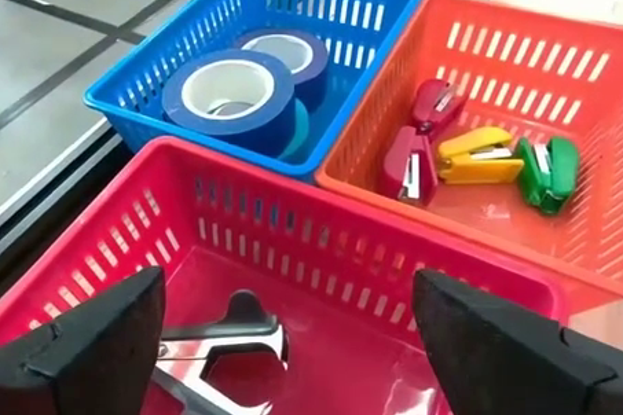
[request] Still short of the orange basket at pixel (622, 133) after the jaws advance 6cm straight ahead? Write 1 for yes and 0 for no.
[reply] 1
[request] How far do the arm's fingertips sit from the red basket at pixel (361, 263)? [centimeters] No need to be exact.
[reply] 6cm away.
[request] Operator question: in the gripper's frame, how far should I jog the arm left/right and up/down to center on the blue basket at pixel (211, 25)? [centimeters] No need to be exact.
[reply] Move the gripper 4cm left and 7cm up.
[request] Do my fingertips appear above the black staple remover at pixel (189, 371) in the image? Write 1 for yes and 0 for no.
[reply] 1.
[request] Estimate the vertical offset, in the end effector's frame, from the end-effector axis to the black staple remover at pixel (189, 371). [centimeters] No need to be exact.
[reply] Shift 5cm down.
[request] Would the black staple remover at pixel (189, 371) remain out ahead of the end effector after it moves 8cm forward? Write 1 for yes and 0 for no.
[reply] 0
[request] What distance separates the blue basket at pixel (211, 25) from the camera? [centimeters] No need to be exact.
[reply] Looks like 26cm.
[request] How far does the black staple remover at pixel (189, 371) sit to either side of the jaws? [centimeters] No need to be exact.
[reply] Approximately 3cm left.
